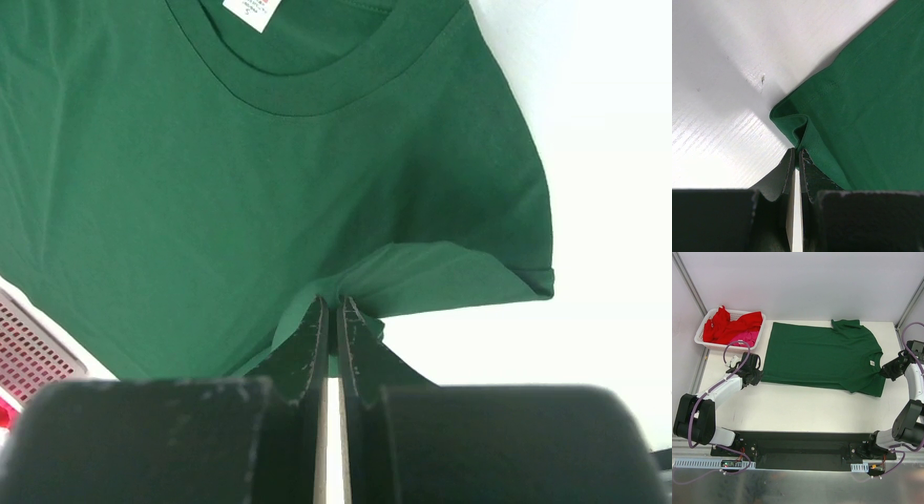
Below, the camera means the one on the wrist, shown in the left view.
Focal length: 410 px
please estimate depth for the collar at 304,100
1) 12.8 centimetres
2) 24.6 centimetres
2
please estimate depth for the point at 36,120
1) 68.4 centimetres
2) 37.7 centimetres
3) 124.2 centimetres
2
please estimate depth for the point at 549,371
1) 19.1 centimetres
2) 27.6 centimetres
2
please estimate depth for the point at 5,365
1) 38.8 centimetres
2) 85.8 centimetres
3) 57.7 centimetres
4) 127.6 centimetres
3
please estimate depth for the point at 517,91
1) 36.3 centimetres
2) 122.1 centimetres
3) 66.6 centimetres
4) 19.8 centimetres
4
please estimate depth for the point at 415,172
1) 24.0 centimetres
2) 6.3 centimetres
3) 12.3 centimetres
1
